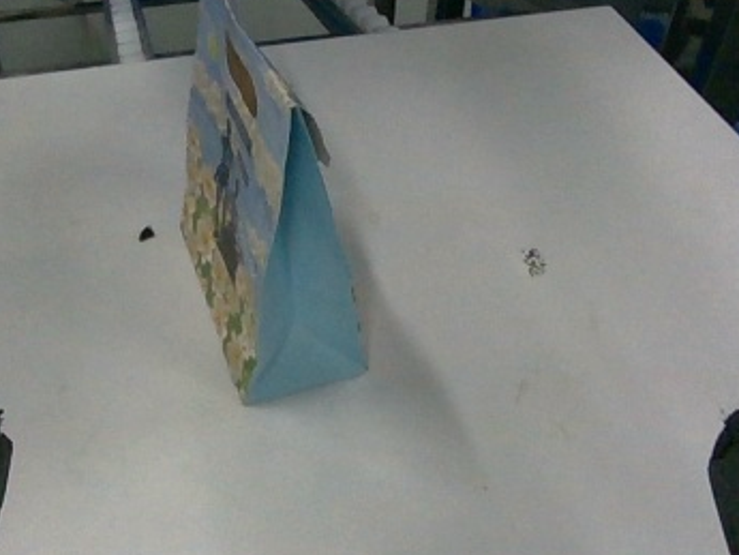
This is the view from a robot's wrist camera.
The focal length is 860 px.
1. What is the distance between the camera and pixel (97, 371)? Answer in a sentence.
Pixel (97, 371) has a depth from the camera of 37.6cm.
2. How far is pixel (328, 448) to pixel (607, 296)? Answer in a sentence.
Measured point to point, pixel (328, 448) and pixel (607, 296) are 16.3cm apart.
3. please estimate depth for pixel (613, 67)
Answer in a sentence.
The camera sees pixel (613, 67) at a depth of 58.8cm.
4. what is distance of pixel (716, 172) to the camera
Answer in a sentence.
From the viewpoint of this photo, pixel (716, 172) is 50.9cm away.
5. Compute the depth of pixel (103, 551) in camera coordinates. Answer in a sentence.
The camera sees pixel (103, 551) at a depth of 31.8cm.
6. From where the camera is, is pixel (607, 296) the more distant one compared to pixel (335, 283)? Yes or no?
yes
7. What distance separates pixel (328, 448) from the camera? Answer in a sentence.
Along the camera's viewing axis, pixel (328, 448) is 35.6cm out.
